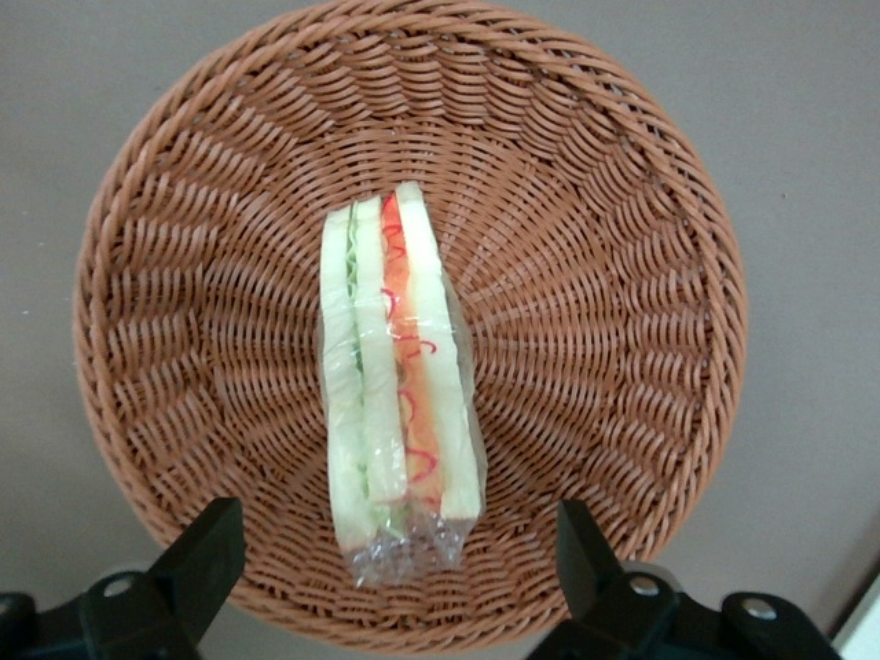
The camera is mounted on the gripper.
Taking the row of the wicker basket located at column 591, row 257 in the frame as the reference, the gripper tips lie below it.
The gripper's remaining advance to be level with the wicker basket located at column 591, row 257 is 115 mm.
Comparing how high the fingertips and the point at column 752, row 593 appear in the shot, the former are higher.
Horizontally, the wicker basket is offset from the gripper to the right.
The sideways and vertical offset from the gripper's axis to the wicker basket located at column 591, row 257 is 86 mm right and 74 mm up.
